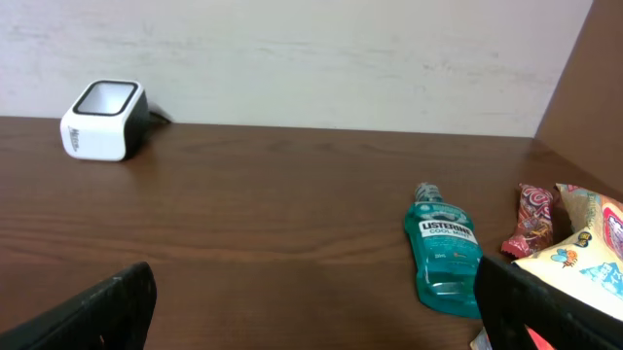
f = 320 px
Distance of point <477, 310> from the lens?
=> approximately 27.2 cm
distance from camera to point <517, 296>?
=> approximately 7.6 cm
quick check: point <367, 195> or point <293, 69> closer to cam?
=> point <367, 195>
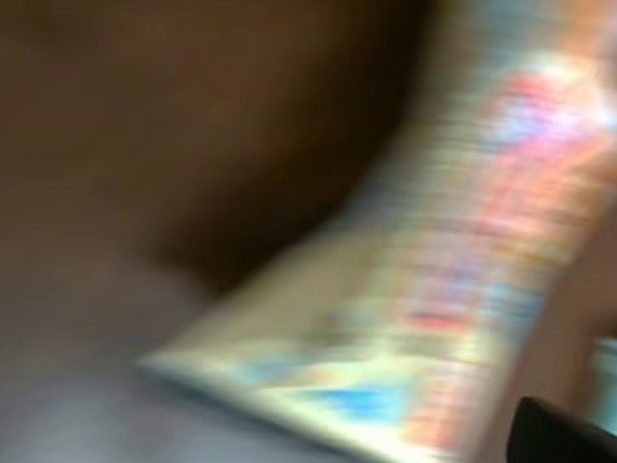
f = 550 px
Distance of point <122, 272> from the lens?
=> approximately 21.1 cm
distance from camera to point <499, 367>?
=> approximately 26.5 cm
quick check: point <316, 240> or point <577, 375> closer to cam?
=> point <316, 240>
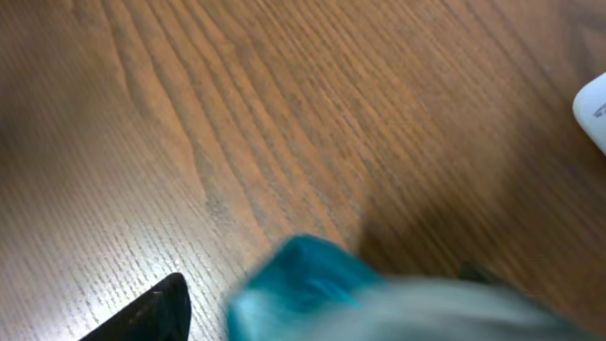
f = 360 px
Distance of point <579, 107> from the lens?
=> approximately 19.3 cm
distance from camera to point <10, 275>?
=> approximately 20.3 cm
